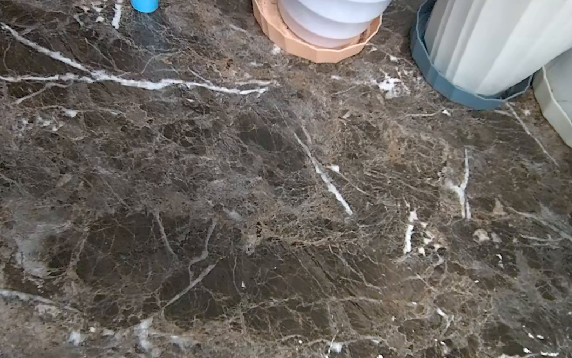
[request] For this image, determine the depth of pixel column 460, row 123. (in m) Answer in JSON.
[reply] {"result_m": 0.377}
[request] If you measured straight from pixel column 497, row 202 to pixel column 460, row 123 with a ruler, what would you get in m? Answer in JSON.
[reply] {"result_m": 0.081}
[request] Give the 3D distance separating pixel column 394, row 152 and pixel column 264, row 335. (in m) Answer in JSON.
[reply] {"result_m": 0.195}
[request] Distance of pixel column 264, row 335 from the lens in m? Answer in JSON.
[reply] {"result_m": 0.252}
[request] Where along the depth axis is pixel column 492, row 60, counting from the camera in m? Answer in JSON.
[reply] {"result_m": 0.340}
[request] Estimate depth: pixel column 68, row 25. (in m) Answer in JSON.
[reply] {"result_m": 0.322}
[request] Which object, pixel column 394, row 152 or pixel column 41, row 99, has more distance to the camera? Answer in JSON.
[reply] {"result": "pixel column 394, row 152"}
